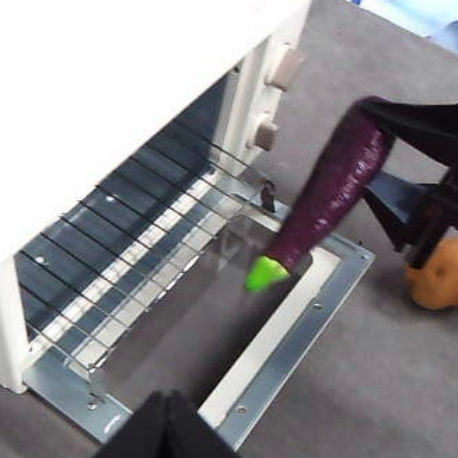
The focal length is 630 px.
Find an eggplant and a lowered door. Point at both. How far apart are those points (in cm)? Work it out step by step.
Eggplant: pixel (329, 195), depth ≈ 46.1 cm
Lowered door: pixel (294, 327), depth ≈ 52.9 cm
Offset in the image plane ≈ 10.1 cm
Depth offset = 52.9 − 46.1 = 6.8 cm
Distance = √(offset in the image plane² + depth offset²) = √(10.1² + 6.8²) = 12.2 cm
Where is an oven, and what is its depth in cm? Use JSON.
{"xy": [30, 87], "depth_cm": 42.1}
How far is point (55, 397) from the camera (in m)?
0.479
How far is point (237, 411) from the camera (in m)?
0.481
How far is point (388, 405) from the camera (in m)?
0.545
